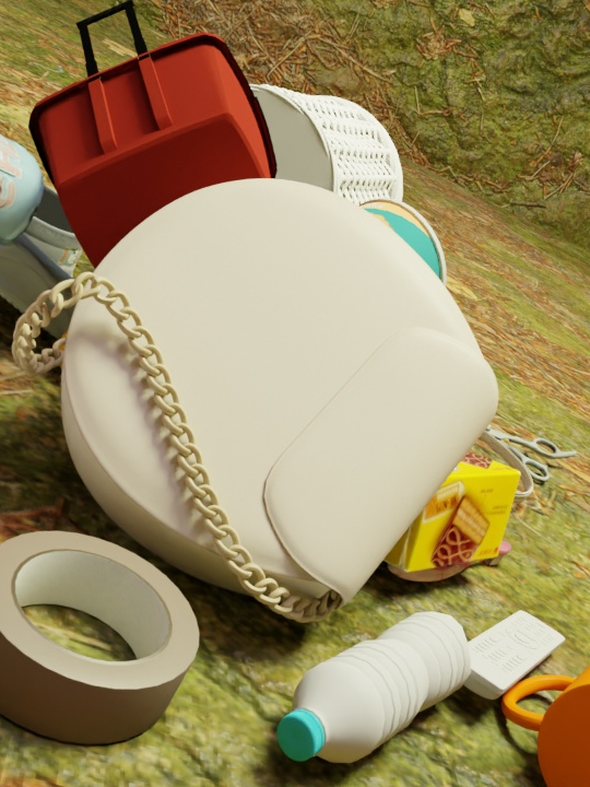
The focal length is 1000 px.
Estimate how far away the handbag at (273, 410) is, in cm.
52.8
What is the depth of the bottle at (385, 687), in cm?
46.9
